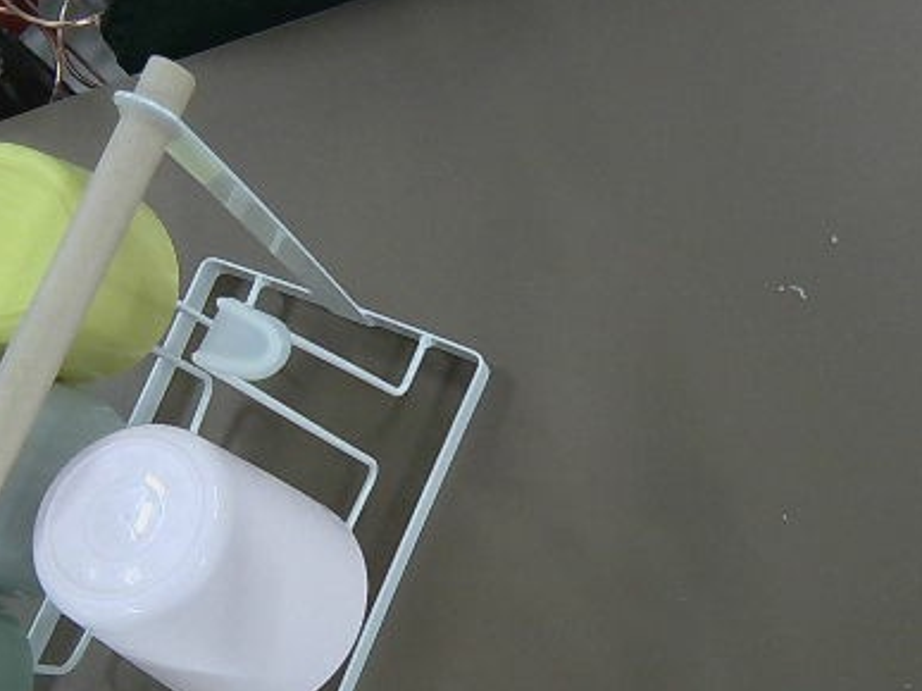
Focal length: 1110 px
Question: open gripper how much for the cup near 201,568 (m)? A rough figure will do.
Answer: 0.06 m.

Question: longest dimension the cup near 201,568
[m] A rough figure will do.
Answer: 0.10 m.

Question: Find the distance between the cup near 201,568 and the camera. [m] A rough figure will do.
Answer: 0.29 m.

